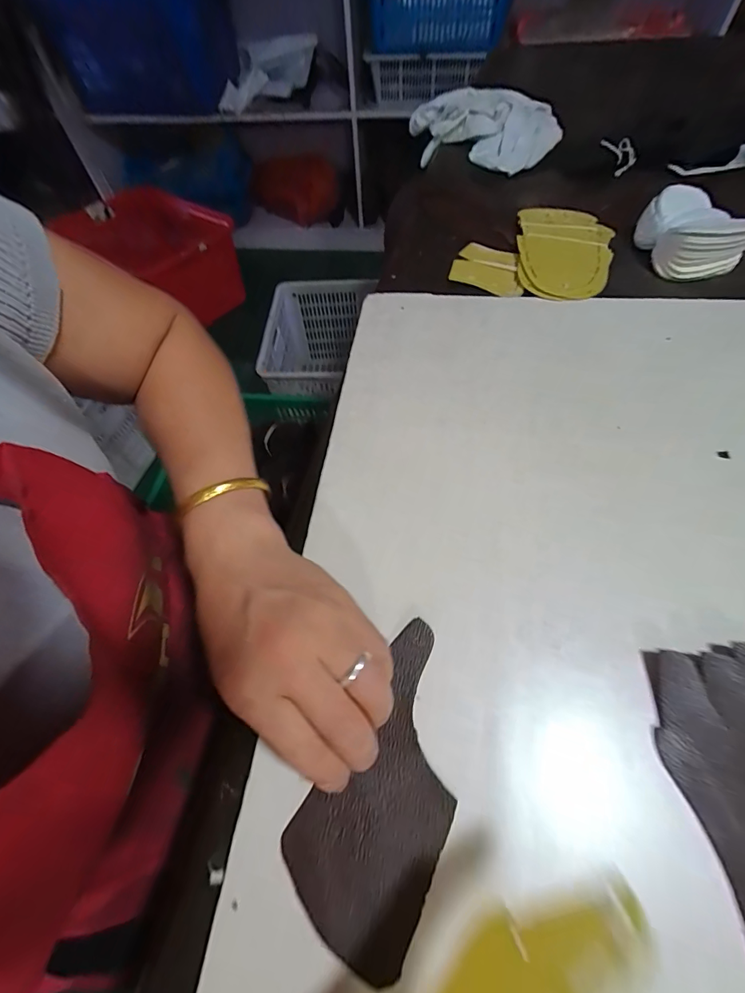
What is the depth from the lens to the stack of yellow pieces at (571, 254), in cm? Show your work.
Edge pixels: (517, 254), (613, 254)
True size parallel to the image plane: about 10.8 cm
Size in the image = 613 - 517 = 96 px
Focal length: about 400 px
Distance from the camera = focal length * true size / size in the image = 400 * 10.8 / 96 = 45.0 cm
